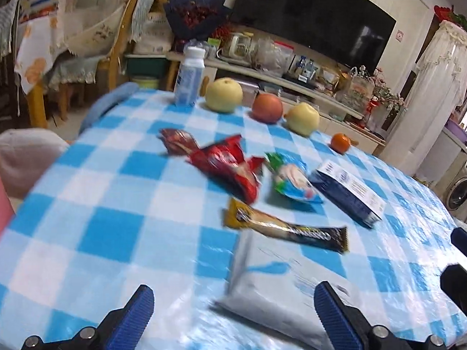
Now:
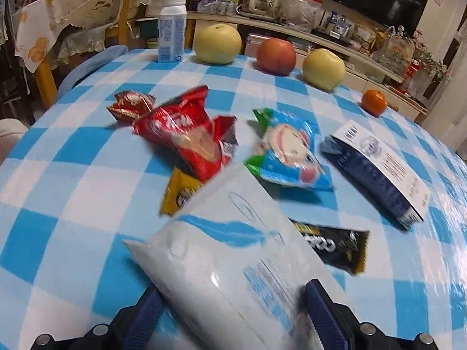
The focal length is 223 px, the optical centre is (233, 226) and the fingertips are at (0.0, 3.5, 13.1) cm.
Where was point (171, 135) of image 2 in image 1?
[228, 166]
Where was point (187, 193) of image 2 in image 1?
[242, 211]
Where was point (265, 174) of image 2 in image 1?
[286, 193]
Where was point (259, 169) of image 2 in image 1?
[282, 191]
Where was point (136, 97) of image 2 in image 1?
[186, 135]
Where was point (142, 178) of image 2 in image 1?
[206, 193]
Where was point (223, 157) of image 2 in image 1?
[258, 183]
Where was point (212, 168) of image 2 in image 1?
[254, 190]
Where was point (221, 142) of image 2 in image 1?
[254, 174]
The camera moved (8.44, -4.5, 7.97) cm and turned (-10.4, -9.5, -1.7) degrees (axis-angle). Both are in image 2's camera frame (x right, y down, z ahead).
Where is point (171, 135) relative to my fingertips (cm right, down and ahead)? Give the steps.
Match in image 1: (228, 166)
Lens distortion: large, but it has little effect on this depth
Without the rotation = (228, 166) rotated by (10.4, 9.5, 1.7) degrees = (269, 119)
Disparity in x = 269 - 171 = 98 px
Pixels from centre = 269 - 233 = 36 px
Depth = (focal length * move right - pixels from centre * move ahead) / disparity = (223 * 8.44 - 36 * 7.97) / 98 = (1882.12 - 286.92) / 98 = 1595.2 / 98 = 16.3 cm
Right of the camera ~ -4.9 cm
Down from the camera ~ -7.2 cm
Offset = (right, down, depth) - fingertips = (-4.9, -7.2, 16.3) - (0.0, 3.5, 13.1) = (-4.9, -10.7, 3.2) cm
Between the fingers? no
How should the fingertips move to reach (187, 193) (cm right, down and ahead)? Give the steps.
Match in image 1: (242, 211)
Lens distortion: small
Without the rotation = (242, 211) rotated by (10.4, 9.5, 1.7) degrees = (282, 169)
Disparity in x = 282 - 187 = 95 px
Pixels from centre = 282 - 233 = 49 px
Depth = (focal length * move right - pixels from centre * move ahead) / disparity = (223 * 8.44 - 49 * 7.97) / 95 = (1882.12 - 390.53) / 95 = 1491.59 / 95 = 15.7 cm
Right of the camera = (x - centre x) * depth / focal length = (187 - 233) * 15.7 / 223 = -3.2 cm
Down from the camera = (y - centre y) * depth / focal length = (193 - 226) * 15.7 / 223 = -2.3 cm
Offset = (right, down, depth) - fingertips = (-3.2, -2.3, 15.7) - (0.0, 3.5, 13.1) = (-3.2, -5.8, 2.6) cm
Between the fingers? no
